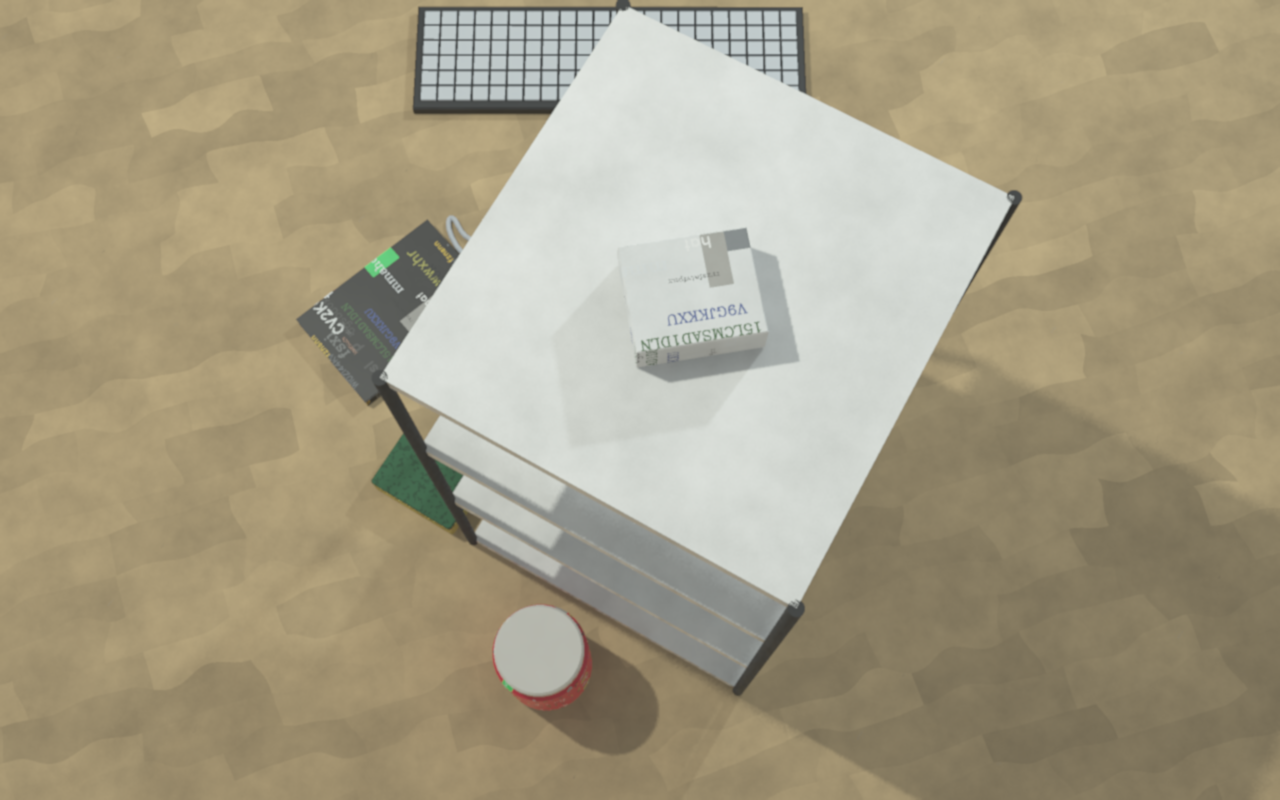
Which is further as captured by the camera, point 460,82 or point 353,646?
point 460,82

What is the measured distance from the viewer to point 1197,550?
1.381 meters

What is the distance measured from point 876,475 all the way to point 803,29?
1.690 feet

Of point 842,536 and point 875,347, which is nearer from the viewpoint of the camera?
point 875,347

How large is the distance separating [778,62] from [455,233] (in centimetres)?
40.5

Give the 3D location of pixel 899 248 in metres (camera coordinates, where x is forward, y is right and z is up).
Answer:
(0.911, 0.172, 0.100)

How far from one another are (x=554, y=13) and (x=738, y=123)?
674mm

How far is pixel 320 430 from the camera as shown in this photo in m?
1.417

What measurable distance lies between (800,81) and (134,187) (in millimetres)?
738

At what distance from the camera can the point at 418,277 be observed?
1.452 m

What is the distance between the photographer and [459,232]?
4.854ft

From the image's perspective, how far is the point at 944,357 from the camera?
1.441 meters

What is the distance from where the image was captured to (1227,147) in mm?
1514

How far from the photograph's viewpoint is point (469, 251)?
2.986ft

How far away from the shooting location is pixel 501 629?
123.3 centimetres

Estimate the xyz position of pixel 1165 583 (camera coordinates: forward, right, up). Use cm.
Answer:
(137.1, 52.3, -18.3)

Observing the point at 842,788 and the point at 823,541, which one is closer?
the point at 823,541
